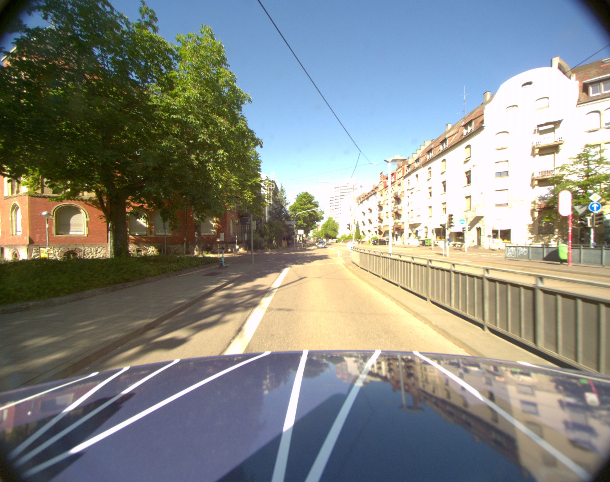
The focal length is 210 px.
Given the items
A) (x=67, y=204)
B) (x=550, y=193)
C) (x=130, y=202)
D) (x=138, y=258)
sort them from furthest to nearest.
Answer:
(x=550, y=193), (x=67, y=204), (x=138, y=258), (x=130, y=202)

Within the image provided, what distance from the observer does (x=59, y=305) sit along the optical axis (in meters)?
4.80

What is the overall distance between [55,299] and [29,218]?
19.5 metres

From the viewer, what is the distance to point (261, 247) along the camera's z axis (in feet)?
93.9

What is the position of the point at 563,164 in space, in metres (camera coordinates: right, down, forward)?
(27.50, -8.41, 22.90)

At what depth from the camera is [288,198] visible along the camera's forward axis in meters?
44.0

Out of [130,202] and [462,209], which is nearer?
[130,202]

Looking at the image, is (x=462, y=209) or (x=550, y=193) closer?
(x=550, y=193)

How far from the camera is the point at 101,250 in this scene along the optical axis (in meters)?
19.4

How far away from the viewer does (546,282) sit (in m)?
7.52

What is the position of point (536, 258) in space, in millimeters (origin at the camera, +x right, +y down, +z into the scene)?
(12222, 794, 11378)

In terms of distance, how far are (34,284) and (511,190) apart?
3750 cm

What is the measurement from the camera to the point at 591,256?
9.17 m

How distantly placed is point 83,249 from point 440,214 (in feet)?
147

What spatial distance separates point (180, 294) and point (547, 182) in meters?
35.9

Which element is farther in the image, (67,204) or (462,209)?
(462,209)

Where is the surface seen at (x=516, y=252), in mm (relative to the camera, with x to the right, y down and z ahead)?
(12220, 514, 12436)

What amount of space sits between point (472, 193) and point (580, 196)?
9080 mm

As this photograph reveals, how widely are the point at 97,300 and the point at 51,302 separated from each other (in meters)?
0.87

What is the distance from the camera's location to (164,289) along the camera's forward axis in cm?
719

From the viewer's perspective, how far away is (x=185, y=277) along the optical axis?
31.5 ft

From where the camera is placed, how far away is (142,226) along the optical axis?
2182cm

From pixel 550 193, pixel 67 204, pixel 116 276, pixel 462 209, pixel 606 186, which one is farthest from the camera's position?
pixel 462 209
